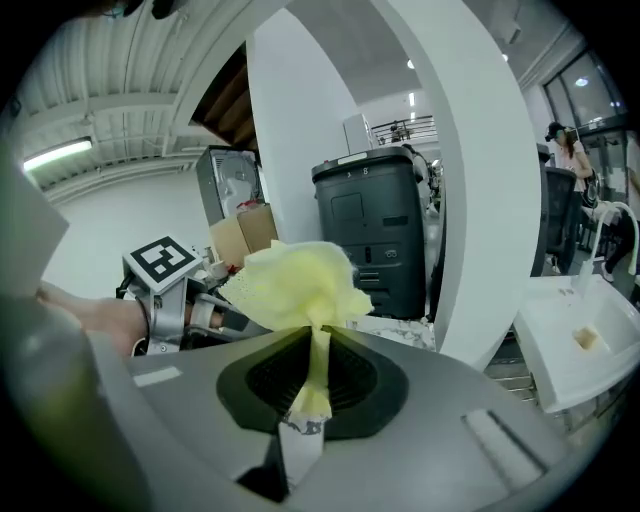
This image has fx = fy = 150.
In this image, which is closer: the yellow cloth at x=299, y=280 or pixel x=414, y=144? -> yellow cloth at x=299, y=280
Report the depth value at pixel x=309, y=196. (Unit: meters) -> 1.010
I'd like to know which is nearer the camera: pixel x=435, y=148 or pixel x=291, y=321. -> pixel x=291, y=321
